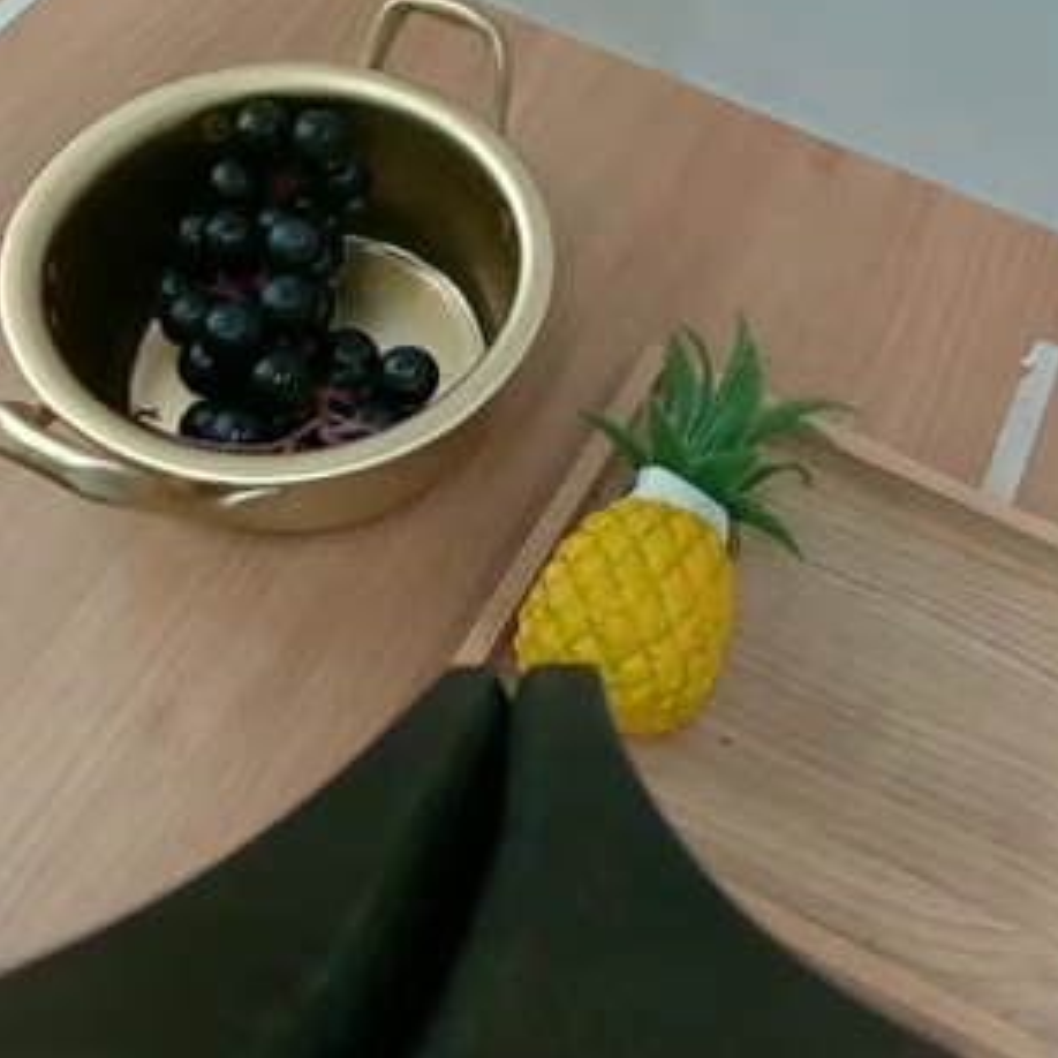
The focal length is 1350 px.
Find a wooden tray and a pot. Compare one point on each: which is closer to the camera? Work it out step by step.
Wooden tray: at (1018, 779), depth ≈ 40.0 cm
Pot: at (447, 250), depth ≈ 48.1 cm
Compare the depths: 40.0 < 48.1
Answer: wooden tray
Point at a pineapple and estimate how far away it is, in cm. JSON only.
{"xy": [634, 603], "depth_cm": 35.9}
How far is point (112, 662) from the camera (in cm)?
40.3
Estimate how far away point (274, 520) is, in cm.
41.3
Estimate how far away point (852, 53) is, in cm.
51.9
